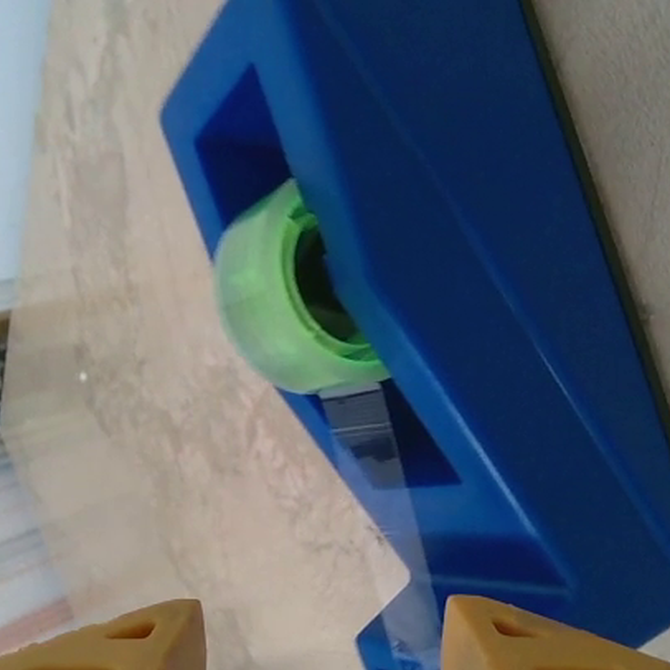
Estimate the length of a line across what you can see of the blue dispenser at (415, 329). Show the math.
Actual size: about 7.9 cm
Endpoints: (267, 379), (618, 262)
Size in the image = sqrt((618 - 267)^2 + (379 - 262)^2) = 370 px
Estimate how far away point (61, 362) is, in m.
0.537
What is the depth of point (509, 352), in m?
0.121
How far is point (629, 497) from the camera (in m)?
0.132
